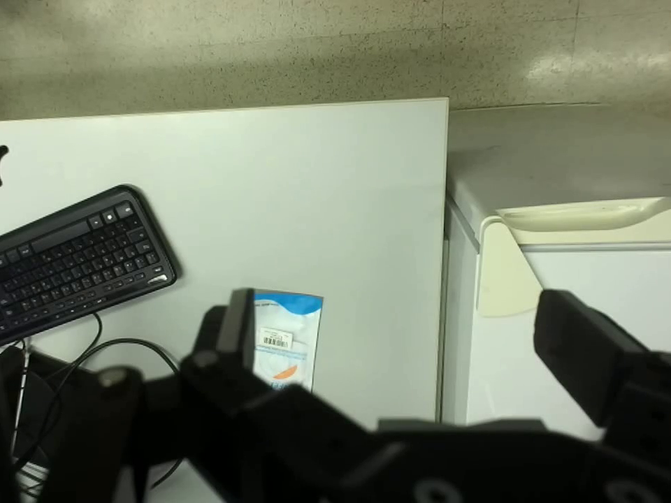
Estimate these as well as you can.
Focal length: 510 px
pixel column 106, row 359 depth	826 millimeters
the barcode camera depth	797 millimeters
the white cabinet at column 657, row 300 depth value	592 millimeters
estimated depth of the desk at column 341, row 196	708 millimeters
